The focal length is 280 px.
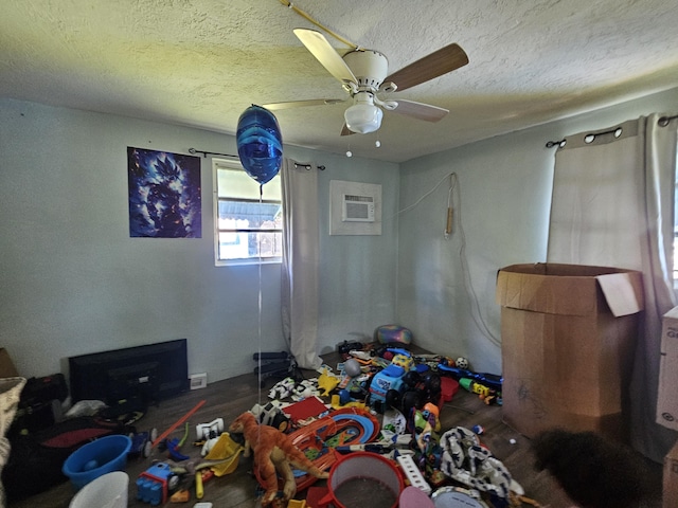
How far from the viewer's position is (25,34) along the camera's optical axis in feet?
3.97

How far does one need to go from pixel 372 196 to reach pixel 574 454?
2.68 m

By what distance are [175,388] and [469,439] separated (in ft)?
7.17

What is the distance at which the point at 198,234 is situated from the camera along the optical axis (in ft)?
7.94

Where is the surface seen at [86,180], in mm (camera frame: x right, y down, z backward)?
(-1806, -526, -2027)

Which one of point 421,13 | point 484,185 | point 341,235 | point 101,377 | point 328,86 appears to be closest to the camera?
point 421,13

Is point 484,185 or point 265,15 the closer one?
point 265,15

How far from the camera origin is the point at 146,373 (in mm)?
2145

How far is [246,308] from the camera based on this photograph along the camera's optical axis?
2.66 meters

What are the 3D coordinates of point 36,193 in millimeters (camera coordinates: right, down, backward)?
(-2023, -407, -1897)

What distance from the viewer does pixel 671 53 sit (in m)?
1.35

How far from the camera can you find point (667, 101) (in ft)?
5.50

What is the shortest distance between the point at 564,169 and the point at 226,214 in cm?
270

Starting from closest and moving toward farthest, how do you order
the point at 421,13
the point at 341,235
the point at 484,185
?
the point at 421,13 → the point at 484,185 → the point at 341,235

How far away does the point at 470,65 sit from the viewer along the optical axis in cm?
143

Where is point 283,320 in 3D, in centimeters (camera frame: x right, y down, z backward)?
(-56, 66, -283)

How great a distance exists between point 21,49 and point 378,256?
3.06 m

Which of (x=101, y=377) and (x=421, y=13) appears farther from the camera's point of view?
(x=101, y=377)

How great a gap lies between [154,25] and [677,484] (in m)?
2.76

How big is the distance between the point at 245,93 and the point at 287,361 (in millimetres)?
2233

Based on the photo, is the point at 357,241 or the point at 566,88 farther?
the point at 357,241

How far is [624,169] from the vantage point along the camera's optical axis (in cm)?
175

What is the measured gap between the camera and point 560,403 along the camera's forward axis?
64.6 inches
